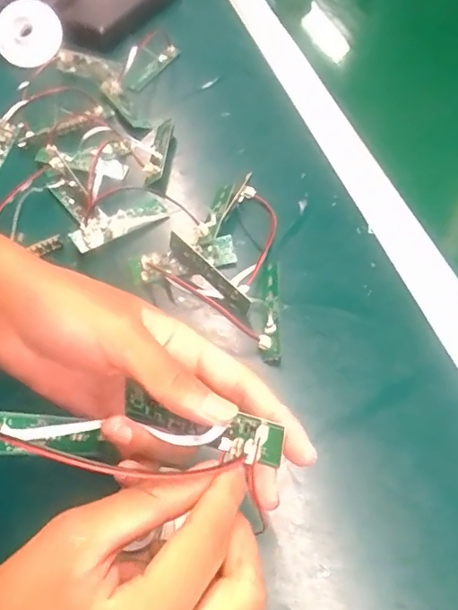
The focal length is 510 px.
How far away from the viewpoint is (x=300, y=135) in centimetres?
47.6

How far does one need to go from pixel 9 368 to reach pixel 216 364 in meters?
0.103

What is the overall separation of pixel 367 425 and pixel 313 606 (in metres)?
0.110

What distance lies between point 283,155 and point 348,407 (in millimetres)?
244

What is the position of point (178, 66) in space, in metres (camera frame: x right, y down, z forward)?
(-0.052, -0.249, 0.539)

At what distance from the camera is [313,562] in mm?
290

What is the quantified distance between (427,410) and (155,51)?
0.441m

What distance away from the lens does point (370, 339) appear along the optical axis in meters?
0.363

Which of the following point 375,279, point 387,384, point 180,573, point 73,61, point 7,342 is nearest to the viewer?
point 180,573

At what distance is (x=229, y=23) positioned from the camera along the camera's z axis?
0.561m

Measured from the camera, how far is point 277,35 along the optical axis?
1.840 ft

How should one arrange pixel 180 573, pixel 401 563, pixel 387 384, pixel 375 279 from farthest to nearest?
pixel 375 279
pixel 387 384
pixel 401 563
pixel 180 573

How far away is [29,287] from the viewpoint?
0.777 feet

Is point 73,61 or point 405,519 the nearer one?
point 405,519

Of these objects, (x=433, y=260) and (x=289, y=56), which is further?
(x=289, y=56)

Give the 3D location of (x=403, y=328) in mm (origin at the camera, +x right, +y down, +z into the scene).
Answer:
(127, 17, 368)

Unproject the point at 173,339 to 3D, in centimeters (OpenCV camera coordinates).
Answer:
(-2.6, 1.6, 23.9)

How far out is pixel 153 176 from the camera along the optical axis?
45.0 cm

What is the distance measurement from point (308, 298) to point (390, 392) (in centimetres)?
9.2

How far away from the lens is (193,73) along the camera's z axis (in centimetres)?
52.8

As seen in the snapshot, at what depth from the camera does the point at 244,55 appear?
53.0 cm

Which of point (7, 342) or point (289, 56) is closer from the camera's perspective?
point (7, 342)
